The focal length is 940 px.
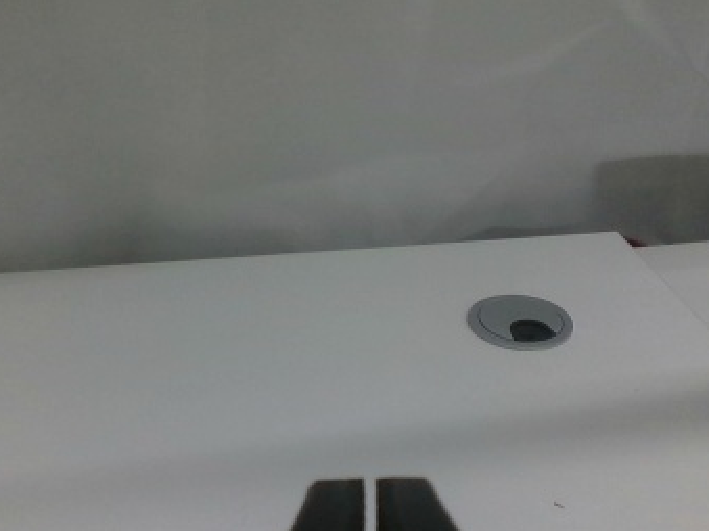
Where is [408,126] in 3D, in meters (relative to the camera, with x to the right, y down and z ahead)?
(0.034, -0.087, 0.595)

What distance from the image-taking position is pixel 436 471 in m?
0.406

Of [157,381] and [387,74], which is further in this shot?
[387,74]

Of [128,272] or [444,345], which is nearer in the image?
[444,345]

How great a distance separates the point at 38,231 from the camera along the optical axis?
21.98 inches

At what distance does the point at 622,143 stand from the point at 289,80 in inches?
9.30

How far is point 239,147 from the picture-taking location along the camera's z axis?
1.868ft

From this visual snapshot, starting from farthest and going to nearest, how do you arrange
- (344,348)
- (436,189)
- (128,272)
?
(436,189)
(128,272)
(344,348)

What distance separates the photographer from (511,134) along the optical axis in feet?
2.034

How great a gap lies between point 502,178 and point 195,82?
21.5cm

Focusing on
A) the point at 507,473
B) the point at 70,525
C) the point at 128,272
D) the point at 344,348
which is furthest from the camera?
the point at 128,272

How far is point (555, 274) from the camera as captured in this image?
23.10 inches

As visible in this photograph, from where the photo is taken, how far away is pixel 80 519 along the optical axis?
37.2 cm

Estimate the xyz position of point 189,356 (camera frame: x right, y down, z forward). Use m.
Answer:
(-0.085, 0.047, 0.484)

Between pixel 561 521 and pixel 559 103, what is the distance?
321 mm

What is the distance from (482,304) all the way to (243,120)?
0.582 feet

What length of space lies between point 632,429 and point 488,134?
243mm

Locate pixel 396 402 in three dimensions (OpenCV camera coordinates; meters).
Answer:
(0.020, 0.066, 0.451)

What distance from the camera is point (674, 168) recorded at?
0.668 meters

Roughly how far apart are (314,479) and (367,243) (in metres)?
0.253

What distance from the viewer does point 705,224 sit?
69.7 centimetres

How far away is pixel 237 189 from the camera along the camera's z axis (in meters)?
0.582

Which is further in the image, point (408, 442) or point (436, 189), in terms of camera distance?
point (436, 189)
